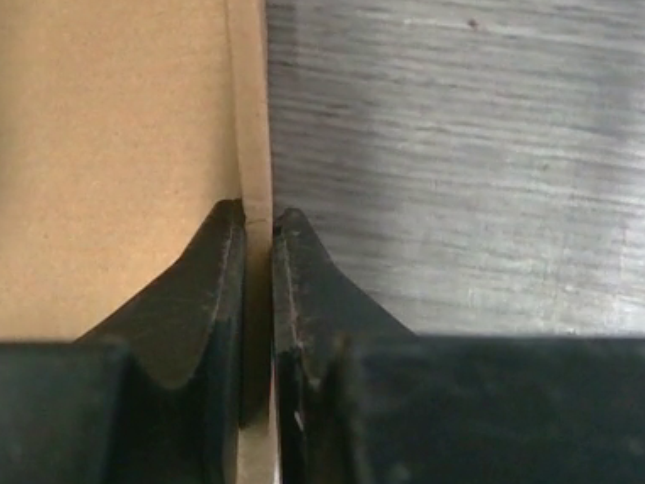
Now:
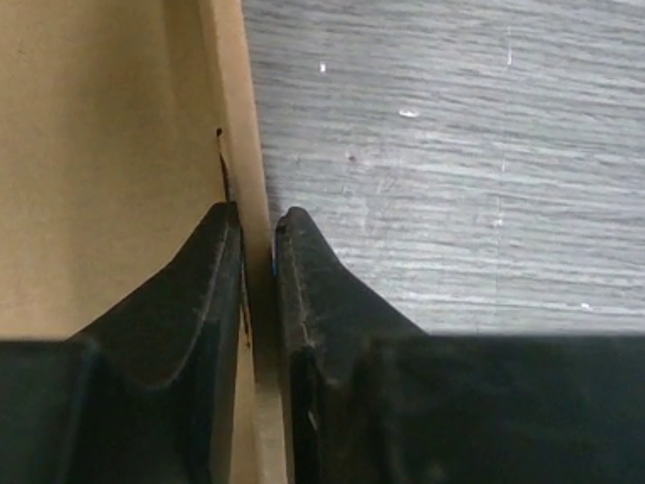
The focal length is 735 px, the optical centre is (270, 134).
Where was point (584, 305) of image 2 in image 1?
out of view
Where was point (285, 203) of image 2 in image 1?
[396, 74]
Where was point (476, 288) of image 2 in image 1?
[623, 185]
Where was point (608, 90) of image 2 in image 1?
out of view
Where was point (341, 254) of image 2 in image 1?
[458, 134]
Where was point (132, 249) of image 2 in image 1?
[233, 112]
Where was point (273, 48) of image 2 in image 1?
out of view
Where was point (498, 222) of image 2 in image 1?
out of view
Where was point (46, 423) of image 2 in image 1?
on the gripper
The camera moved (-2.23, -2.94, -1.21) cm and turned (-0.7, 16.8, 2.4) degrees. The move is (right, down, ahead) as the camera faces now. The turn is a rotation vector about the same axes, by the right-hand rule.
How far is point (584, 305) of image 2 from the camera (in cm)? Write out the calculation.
Match in image 1: out of view, so can't triangulate
Estimated depth ≈ 17.3 cm
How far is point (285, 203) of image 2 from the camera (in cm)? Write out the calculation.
Match in image 1: (396, 74)
Lens distortion: small
Without the rotation = (396, 74) rotated by (0.7, -16.8, -2.4) degrees = (176, 65)
Disparity in y = 65 - 203 = -138 px
Pixels from centre = 65 - 134 = -69 px
Depth = (focal length * move down - pixels from centre * move ahead) / disparity = (735 * (-2.94) - (-69) * (-1.21)) / (-138) = (-2160.9 - 83.49) / (-138) = -2244.39 / (-138) = 16.3 cm
